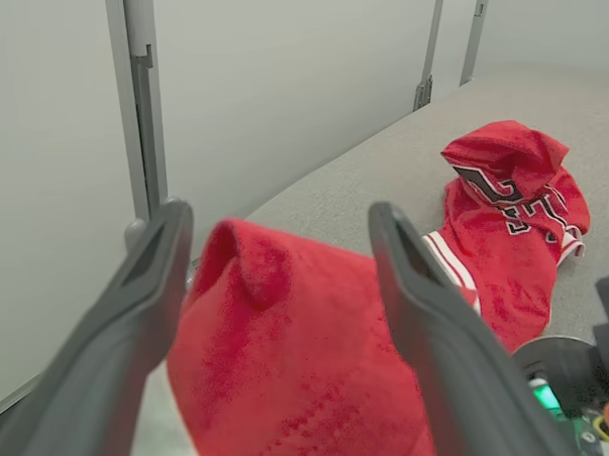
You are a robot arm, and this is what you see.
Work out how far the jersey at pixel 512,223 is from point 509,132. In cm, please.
9.4cm
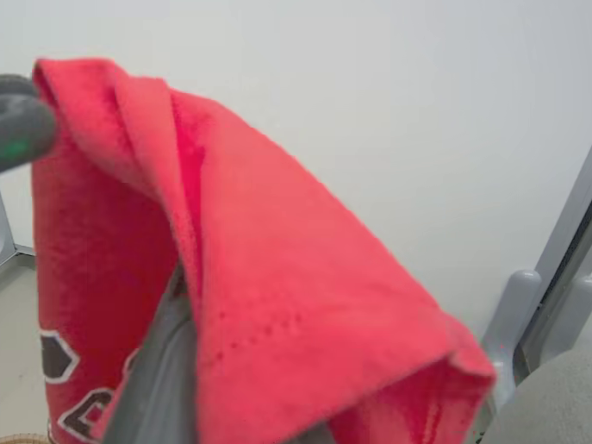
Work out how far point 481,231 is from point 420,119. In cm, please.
19.1cm
